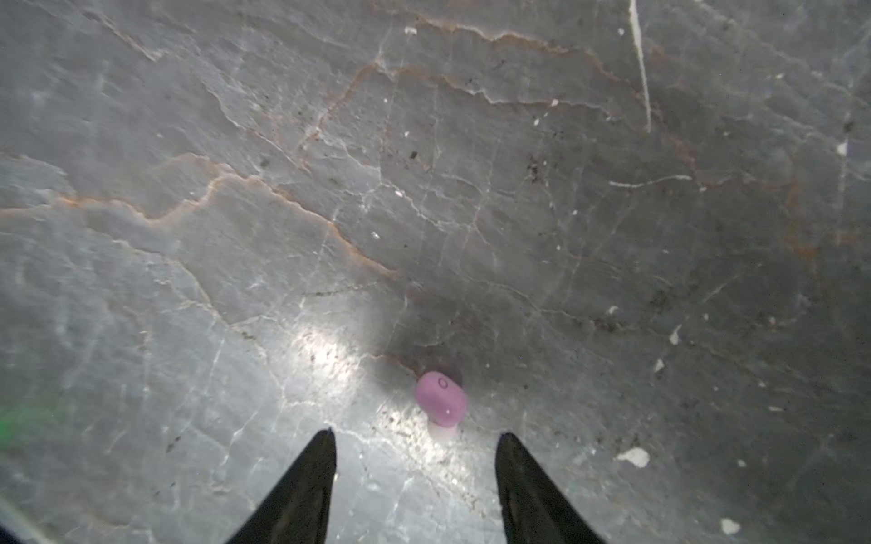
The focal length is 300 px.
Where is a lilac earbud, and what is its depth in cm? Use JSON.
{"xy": [440, 400], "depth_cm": 11.7}
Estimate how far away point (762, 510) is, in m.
0.134
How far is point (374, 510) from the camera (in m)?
0.135
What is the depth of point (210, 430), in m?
0.132
